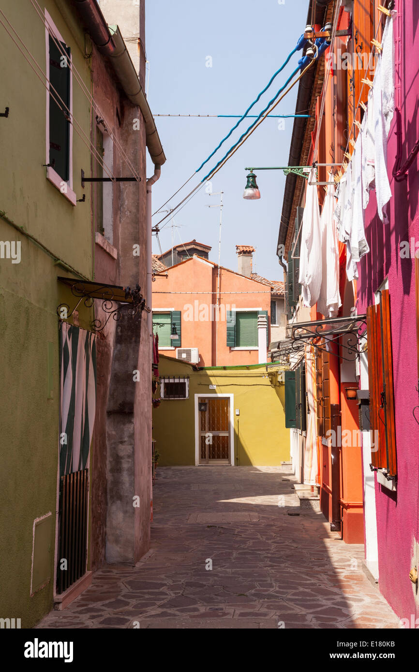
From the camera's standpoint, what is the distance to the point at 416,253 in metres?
4.66

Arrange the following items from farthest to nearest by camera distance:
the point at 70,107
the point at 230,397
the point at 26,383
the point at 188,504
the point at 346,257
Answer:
the point at 230,397
the point at 188,504
the point at 346,257
the point at 70,107
the point at 26,383

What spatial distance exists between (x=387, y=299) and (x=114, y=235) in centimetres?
510

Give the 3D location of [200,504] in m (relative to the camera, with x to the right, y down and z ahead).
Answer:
(-0.21, 3.74, 15.21)

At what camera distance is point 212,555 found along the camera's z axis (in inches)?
389

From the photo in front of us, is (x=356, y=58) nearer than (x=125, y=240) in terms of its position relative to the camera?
Yes

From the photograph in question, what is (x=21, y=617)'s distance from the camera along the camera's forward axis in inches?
225

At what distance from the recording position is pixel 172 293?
29609mm

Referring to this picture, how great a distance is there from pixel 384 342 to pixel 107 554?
16.8 feet

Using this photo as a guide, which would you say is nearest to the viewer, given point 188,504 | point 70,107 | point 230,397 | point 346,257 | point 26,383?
point 26,383

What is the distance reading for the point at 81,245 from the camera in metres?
7.98

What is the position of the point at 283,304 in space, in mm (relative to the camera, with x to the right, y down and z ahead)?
(3622, -1556, 33531)

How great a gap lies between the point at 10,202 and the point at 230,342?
78.5ft

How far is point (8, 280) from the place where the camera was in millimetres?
5402

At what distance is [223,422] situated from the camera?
87.4 feet

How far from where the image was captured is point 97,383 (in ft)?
29.3

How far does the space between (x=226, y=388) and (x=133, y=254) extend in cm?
1647

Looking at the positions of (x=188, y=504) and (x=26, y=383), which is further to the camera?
(x=188, y=504)

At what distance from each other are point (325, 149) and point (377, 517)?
22.9 feet

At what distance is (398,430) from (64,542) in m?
3.60

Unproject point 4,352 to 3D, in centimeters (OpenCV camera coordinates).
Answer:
(-158, 13, 527)

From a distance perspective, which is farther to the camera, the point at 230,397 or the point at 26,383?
the point at 230,397

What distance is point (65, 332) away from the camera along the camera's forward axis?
23.2 feet
